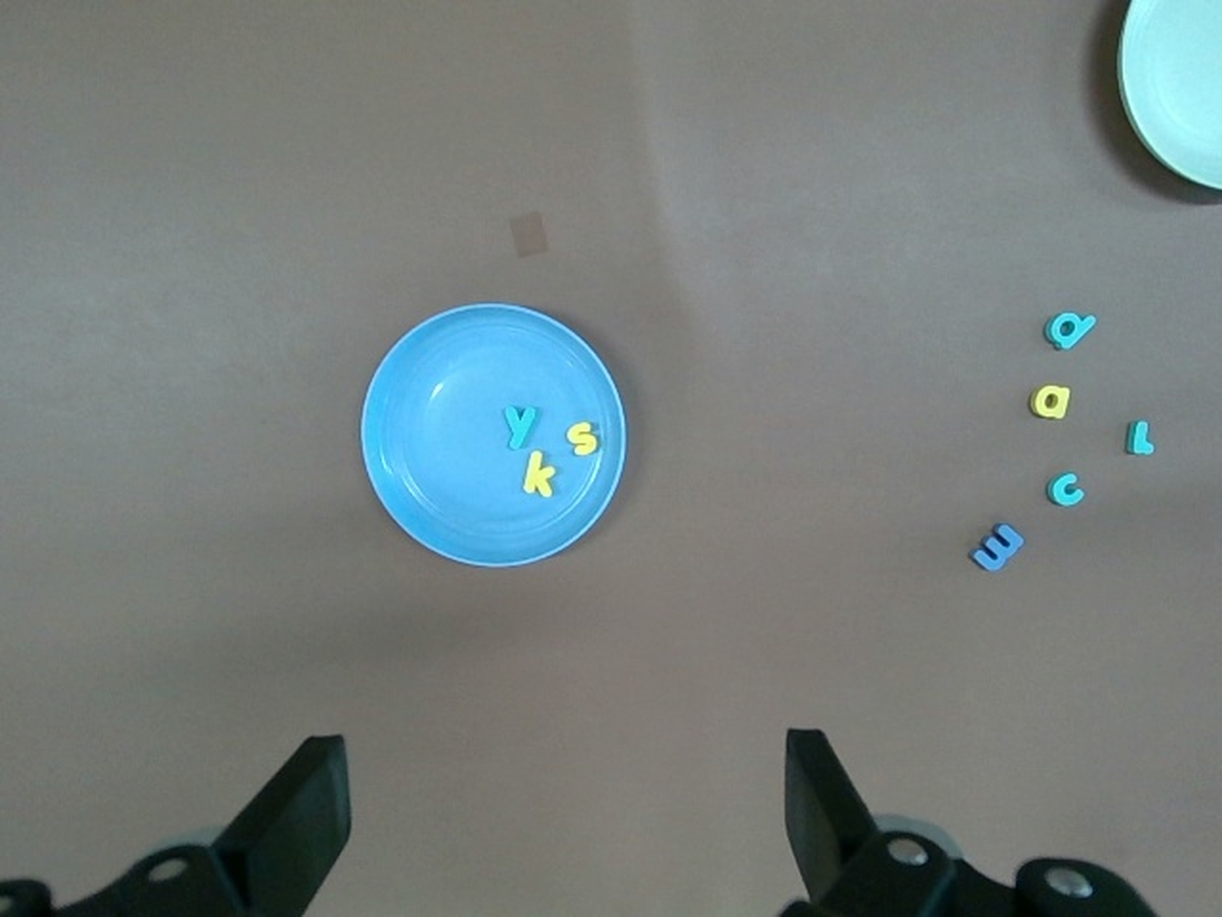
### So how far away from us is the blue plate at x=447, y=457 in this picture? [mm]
Around 574 mm.

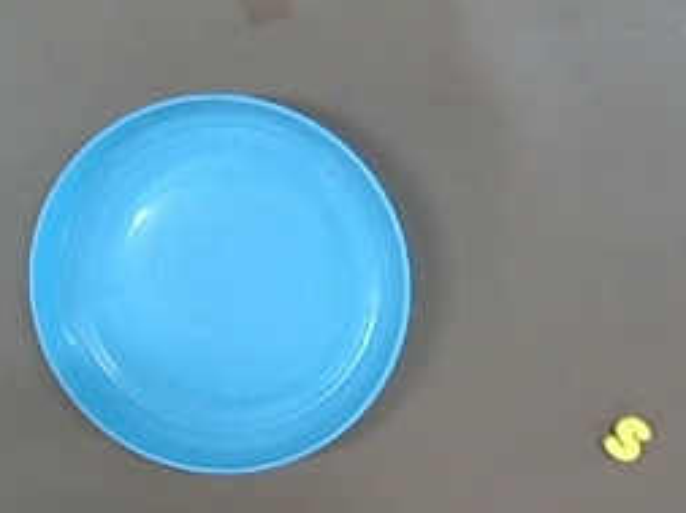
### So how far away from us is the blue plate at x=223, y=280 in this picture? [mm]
Around 561 mm.

